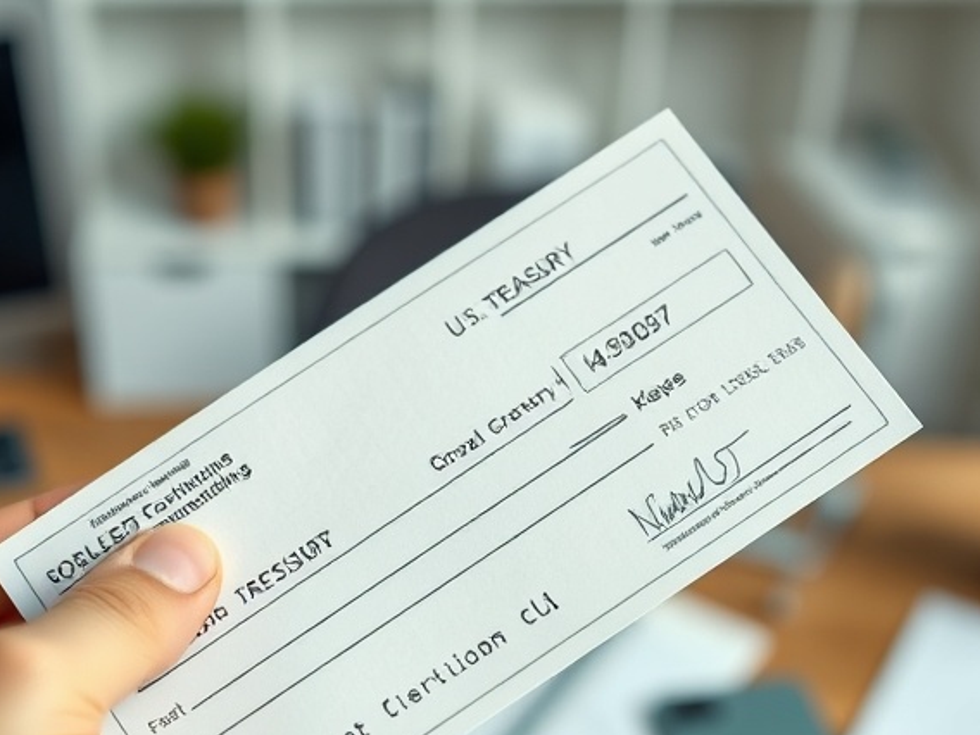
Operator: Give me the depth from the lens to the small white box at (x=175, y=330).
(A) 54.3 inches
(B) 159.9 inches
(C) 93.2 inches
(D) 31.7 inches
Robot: (C)
